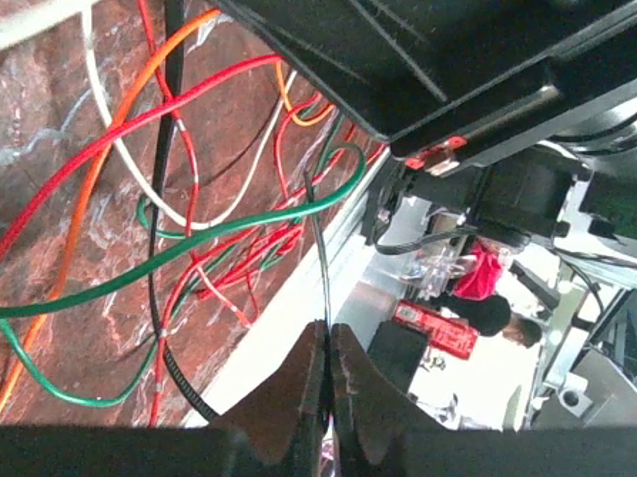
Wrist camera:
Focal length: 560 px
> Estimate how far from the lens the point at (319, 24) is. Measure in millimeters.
138 mm
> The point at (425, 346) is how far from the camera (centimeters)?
79.7 cm
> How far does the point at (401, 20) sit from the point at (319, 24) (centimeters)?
2.0 cm
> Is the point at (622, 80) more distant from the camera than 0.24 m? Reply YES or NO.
NO
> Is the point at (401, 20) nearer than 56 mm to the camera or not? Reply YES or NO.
NO
